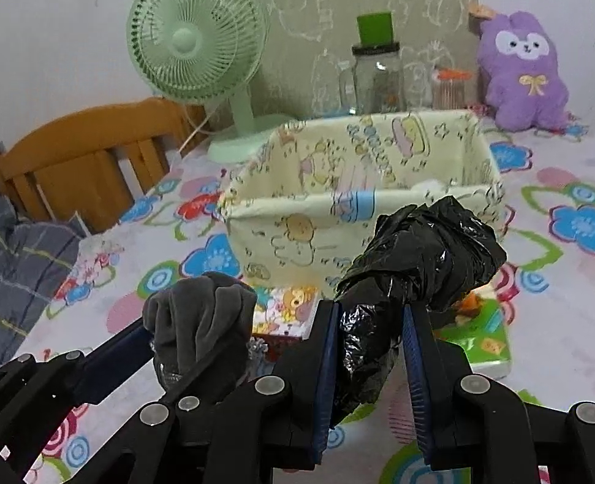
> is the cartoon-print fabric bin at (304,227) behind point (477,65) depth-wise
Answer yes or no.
no
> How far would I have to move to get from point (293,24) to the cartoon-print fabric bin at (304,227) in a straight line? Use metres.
0.517 metres
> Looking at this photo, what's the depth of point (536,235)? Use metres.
Estimated at 0.290 metres.
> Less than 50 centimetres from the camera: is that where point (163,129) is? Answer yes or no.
no
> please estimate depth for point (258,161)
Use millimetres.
317 millimetres.
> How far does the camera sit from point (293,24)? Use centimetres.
Around 60.2 centimetres.
